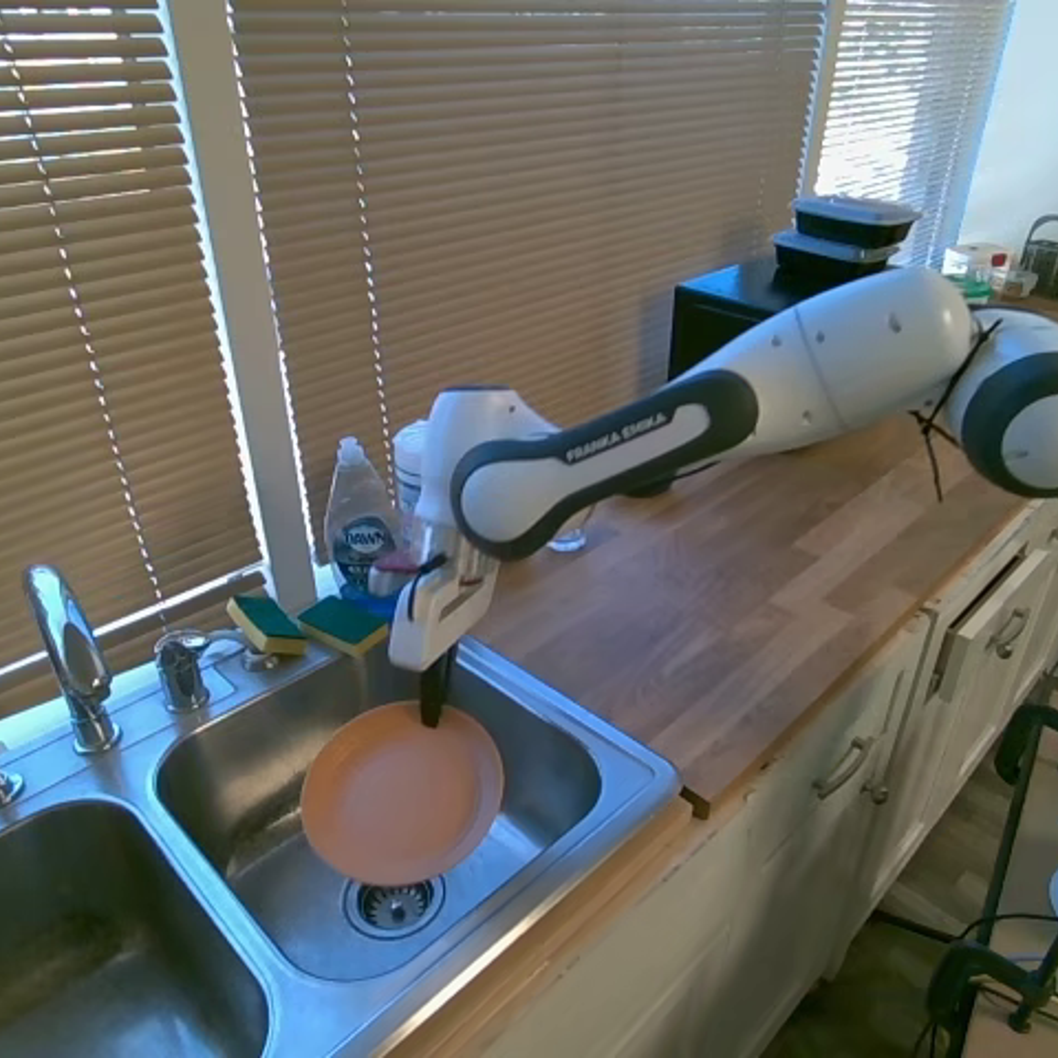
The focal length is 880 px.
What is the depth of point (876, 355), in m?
0.66
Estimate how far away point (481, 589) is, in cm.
94.4
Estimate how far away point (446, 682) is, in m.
0.92
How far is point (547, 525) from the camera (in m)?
0.72
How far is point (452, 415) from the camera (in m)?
0.81
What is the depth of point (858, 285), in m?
0.69
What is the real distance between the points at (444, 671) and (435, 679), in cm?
1.3
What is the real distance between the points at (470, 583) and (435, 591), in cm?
6.8
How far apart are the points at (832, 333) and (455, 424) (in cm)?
33.1
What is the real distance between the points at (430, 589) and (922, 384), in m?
0.44
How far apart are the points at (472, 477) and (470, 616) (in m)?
0.24
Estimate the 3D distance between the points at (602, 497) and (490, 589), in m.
0.30
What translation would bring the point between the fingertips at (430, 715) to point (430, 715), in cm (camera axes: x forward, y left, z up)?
-0.9, -0.1, 0.2
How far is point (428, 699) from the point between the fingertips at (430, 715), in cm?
2.5
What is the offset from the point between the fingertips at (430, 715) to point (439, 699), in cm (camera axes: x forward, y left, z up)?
-2.0, -1.1, 2.0
